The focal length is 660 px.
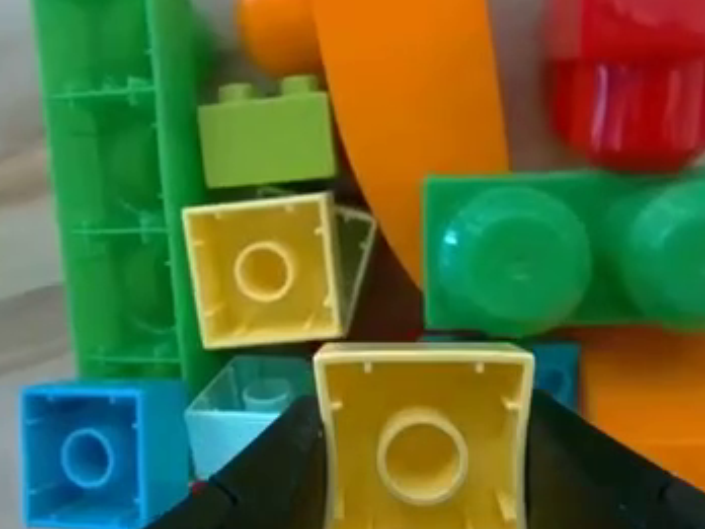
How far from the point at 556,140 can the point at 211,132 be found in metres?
0.090

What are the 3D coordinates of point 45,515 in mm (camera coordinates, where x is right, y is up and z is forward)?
(-73, -60, 153)

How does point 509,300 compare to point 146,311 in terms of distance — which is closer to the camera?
point 509,300

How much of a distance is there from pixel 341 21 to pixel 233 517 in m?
0.110

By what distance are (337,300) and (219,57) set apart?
0.285 ft

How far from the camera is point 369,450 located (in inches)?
3.81

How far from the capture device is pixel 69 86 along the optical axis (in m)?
0.158

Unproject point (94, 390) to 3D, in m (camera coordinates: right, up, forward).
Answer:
(-0.060, -0.029, 0.152)

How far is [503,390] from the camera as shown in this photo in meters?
0.094

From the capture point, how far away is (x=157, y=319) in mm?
173

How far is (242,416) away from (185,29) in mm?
94

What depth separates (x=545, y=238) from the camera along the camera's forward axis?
0.115m

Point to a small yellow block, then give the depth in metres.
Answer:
[424, 457], 0.096 metres

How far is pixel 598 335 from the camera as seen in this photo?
5.60 inches

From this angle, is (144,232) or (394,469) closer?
(394,469)

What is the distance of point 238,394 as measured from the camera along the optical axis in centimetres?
16.2

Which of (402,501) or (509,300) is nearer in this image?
(402,501)

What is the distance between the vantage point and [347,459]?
0.317ft
